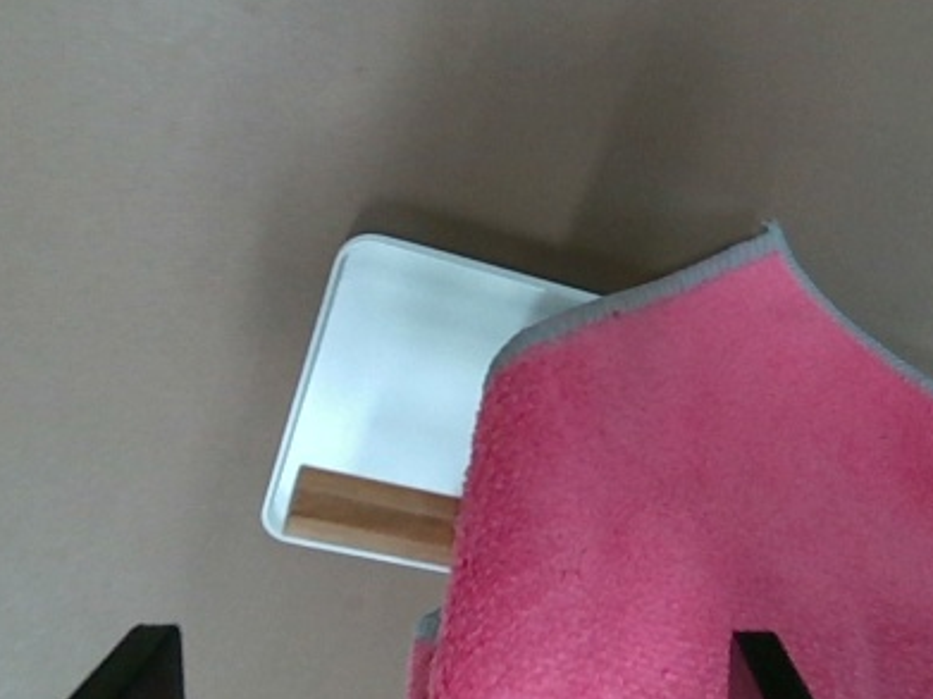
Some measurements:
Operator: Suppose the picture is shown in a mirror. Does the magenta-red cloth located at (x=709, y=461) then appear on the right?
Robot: No
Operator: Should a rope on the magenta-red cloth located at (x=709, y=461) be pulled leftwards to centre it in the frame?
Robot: Yes
